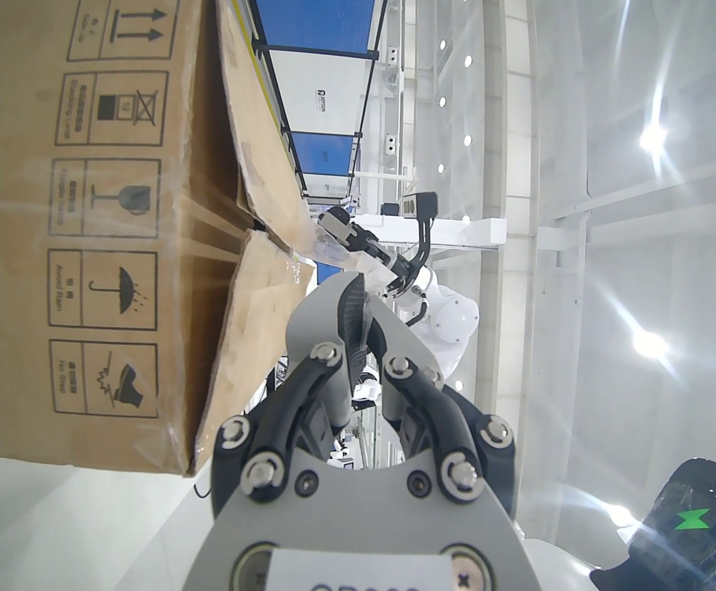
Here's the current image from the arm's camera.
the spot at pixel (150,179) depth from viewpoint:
11 centimeters.
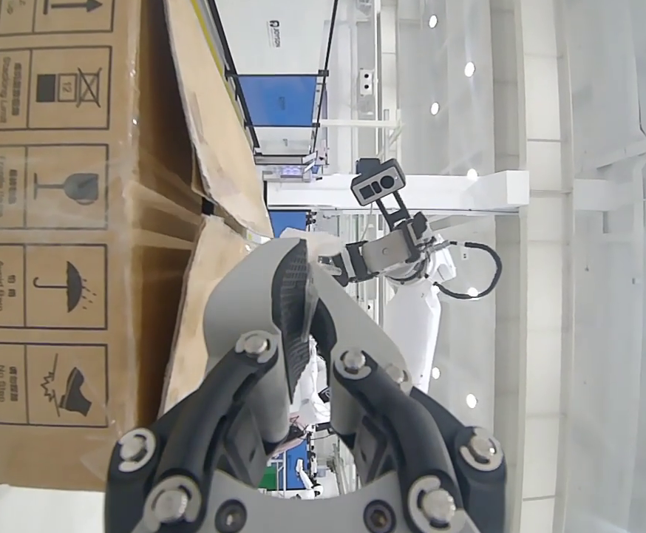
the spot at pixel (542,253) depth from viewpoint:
531 centimeters.
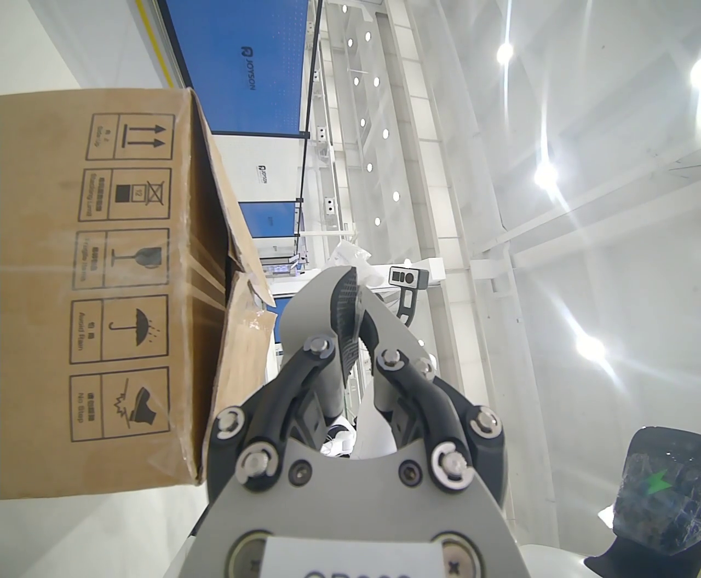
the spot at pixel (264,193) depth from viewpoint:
397 centimeters.
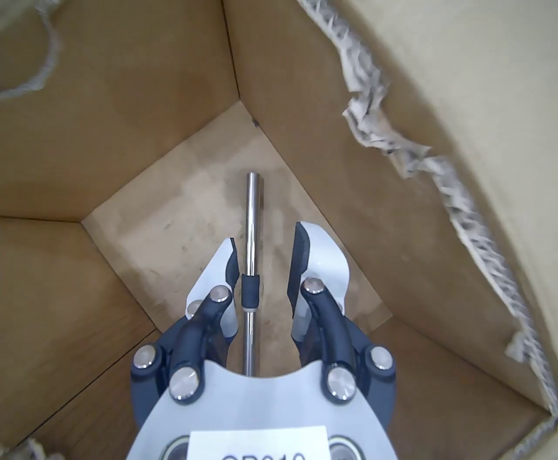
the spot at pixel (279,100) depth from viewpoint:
15 centimeters.
